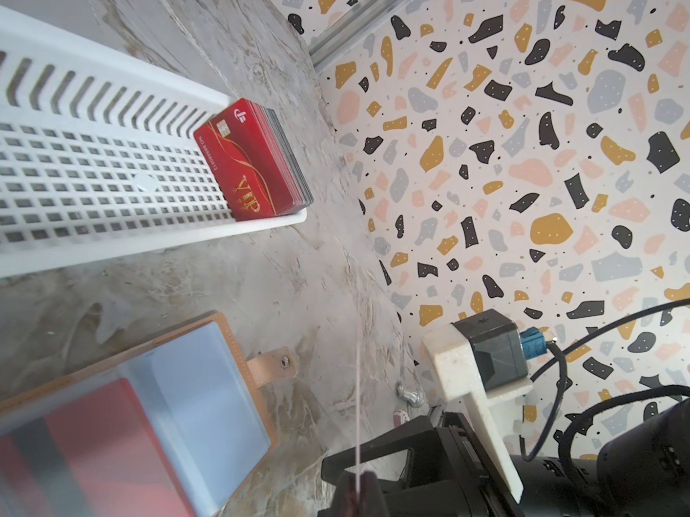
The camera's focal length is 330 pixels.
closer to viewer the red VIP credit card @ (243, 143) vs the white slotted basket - The white slotted basket
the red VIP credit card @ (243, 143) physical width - 7.0 cm
